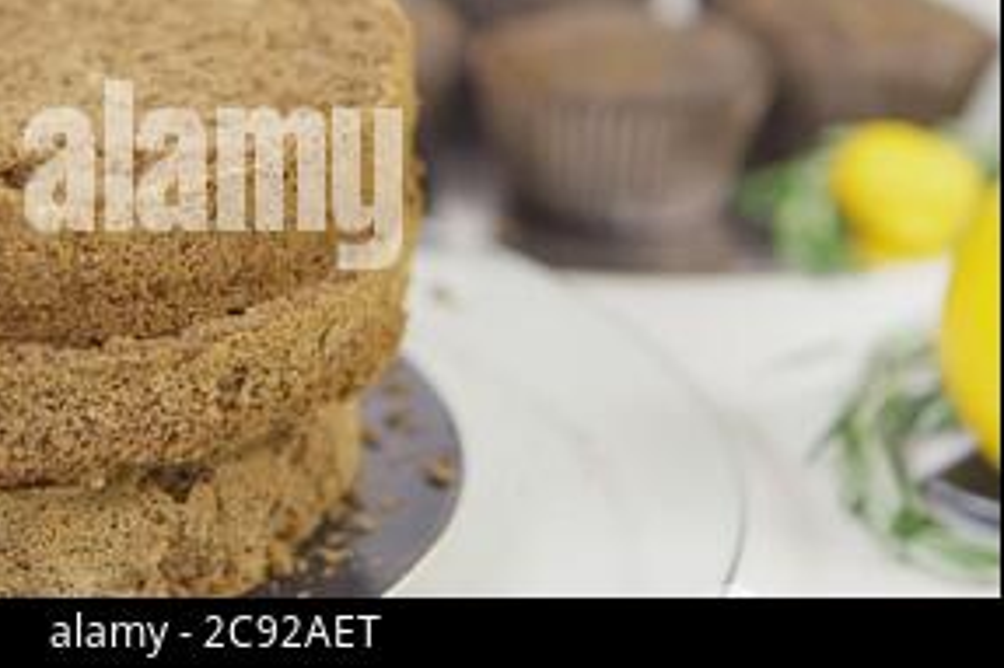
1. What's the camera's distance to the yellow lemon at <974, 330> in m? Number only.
0.781
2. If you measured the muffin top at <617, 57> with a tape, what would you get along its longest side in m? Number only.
0.070
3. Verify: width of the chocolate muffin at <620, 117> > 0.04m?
yes
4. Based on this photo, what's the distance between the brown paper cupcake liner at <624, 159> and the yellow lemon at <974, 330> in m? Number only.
0.170
